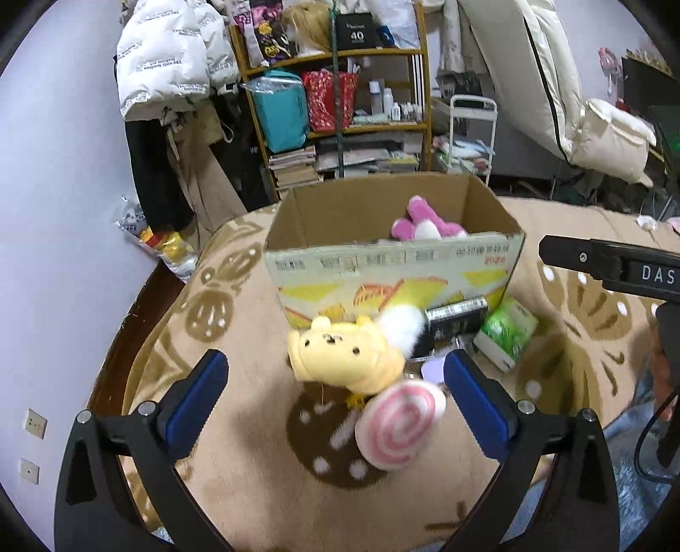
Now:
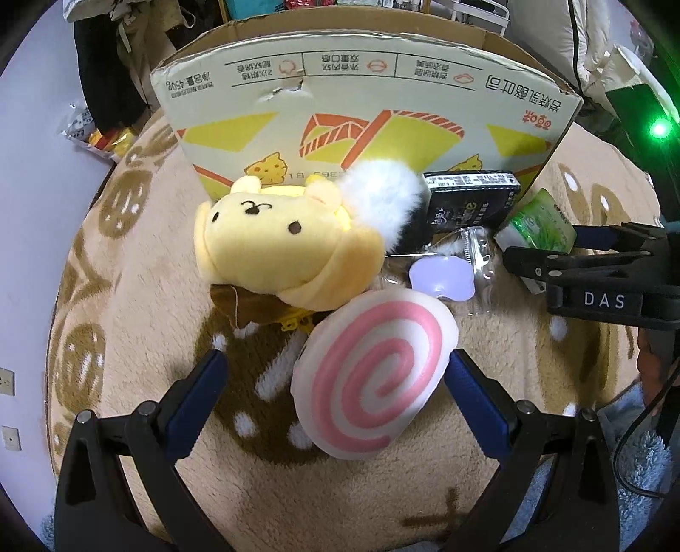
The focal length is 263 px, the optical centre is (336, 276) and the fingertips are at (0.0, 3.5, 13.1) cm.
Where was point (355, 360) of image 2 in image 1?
[389, 415]
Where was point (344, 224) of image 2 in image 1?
[382, 348]
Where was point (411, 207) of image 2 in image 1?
[419, 334]
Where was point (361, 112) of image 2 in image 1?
[388, 281]
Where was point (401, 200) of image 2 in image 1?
[414, 330]
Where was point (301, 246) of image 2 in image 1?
[360, 361]
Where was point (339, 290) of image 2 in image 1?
[381, 383]
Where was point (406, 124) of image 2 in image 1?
[413, 284]
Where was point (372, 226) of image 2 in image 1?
[398, 348]
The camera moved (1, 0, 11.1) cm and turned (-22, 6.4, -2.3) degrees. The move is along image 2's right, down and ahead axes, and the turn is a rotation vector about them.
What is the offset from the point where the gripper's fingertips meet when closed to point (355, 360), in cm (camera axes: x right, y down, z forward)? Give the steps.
Same point in image 1: (389, 415)
Lens distortion: too large to triangulate
Depth ~ 9.4 cm
Right of the camera = (x - centre x) * depth / focal length = (355 - 336) * 9.4 / 263 = 0.7 cm
Down from the camera = (y - centre y) * depth / focal length = (360 - 276) * 9.4 / 263 = 3.0 cm
Offset = (right, down, depth) - fingertips = (0.7, 3.0, 9.4) - (0.0, 3.5, 13.1) = (0.7, -0.5, -3.7) cm
Is that point where the fingertips would close? maybe
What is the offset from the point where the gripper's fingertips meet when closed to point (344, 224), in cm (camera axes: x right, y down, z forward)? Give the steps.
Same point in image 1: (382, 348)
Lens distortion: too large to triangulate
Depth ~ 12.5 cm
Right of the camera = (x - centre x) * depth / focal length = (344 - 336) * 12.5 / 263 = 0.4 cm
Down from the camera = (y - centre y) * depth / focal length = (224 - 276) * 12.5 / 263 = -2.5 cm
Offset = (right, down, depth) - fingertips = (0.4, -2.5, 12.5) - (0.0, 3.5, 13.1) = (0.4, -6.0, -0.6) cm
Is that point where the fingertips would close? no
